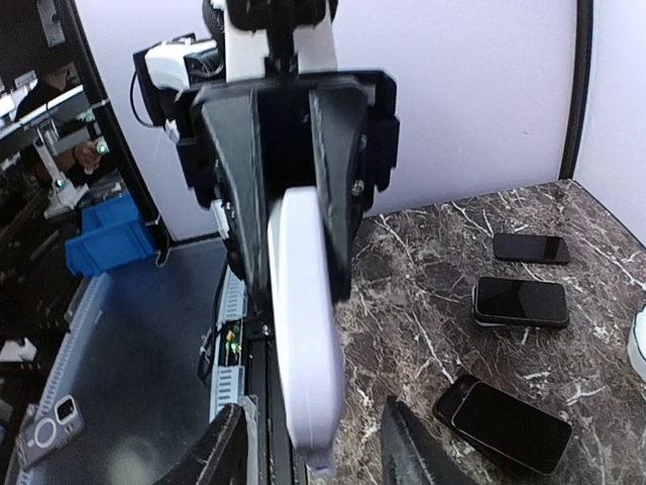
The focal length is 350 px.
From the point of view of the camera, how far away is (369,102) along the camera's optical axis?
6.00 inches

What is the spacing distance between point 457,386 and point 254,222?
40.2 centimetres

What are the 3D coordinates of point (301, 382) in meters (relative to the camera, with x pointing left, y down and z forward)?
(0.002, 0.028, 0.066)

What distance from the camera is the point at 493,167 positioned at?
0.716 m

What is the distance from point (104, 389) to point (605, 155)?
3.651 ft

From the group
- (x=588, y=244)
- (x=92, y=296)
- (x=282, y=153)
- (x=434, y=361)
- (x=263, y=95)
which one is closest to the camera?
(x=263, y=95)

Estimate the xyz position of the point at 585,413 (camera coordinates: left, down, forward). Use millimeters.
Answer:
(-349, 218, 311)

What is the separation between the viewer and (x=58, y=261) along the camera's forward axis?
7.490ft

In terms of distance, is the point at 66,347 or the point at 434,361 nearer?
the point at 434,361

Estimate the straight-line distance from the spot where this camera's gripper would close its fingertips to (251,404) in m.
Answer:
0.379

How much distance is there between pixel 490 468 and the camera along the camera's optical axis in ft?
0.997

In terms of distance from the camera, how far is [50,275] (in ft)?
7.056

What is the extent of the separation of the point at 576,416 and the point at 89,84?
93.1 cm

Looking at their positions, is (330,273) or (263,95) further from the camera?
(263,95)

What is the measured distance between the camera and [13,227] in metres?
2.622

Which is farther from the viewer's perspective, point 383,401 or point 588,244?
point 588,244

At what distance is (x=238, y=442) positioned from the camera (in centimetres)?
8.6

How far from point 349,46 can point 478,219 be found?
1.350 feet

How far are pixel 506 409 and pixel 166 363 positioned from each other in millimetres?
496

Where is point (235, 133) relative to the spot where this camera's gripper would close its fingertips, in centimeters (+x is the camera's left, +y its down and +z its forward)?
(2.7, -9.0, 2.0)

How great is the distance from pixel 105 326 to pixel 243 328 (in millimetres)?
306

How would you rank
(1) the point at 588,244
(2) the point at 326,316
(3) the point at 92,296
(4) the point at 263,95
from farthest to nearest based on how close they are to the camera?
(3) the point at 92,296 > (1) the point at 588,244 > (4) the point at 263,95 > (2) the point at 326,316

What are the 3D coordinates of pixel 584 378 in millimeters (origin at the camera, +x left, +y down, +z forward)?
(-370, 184, 347)

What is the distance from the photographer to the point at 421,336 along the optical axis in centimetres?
46.8

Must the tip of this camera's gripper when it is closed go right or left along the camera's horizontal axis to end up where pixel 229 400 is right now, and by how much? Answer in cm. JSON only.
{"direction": "left", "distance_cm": 11.7}

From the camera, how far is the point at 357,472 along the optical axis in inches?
13.35

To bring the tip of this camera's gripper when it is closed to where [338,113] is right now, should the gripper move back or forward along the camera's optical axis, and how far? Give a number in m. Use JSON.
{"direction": "forward", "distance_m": 0.023}
